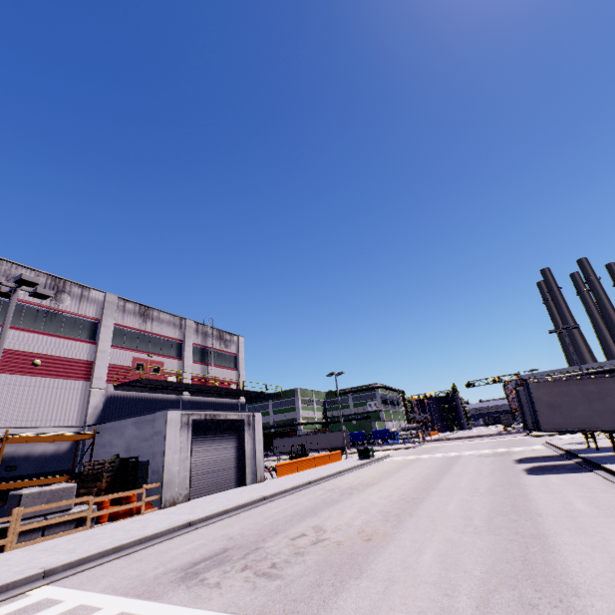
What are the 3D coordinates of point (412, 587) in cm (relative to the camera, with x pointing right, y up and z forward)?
(195, -524, 603)

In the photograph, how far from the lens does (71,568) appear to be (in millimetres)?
9187

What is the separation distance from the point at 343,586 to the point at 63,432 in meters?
20.3

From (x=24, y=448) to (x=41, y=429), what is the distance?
1.21m

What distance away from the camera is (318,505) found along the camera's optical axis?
47.1ft

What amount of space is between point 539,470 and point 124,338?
2918cm

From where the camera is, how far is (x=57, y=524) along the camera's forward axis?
1281 centimetres

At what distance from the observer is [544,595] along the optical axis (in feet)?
17.3

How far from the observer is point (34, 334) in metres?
20.6

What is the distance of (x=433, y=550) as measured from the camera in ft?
25.2

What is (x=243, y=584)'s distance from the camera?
7.01 meters

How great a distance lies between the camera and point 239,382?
120 feet

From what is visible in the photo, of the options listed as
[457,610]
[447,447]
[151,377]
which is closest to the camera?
[457,610]

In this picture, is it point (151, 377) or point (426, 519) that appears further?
point (151, 377)

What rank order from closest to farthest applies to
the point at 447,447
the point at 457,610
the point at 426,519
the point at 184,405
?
the point at 457,610 < the point at 426,519 < the point at 184,405 < the point at 447,447

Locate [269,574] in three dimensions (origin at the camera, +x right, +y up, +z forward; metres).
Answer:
(-0.87, -6.13, 7.39)

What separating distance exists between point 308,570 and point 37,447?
20.2m

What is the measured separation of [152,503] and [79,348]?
40.9 ft

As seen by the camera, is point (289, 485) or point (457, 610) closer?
point (457, 610)

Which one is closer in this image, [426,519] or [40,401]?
[426,519]

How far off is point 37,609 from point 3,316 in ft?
62.0

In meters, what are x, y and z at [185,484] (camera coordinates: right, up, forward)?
(-6.92, -10.10, 18.25)

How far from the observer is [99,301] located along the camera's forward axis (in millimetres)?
24868
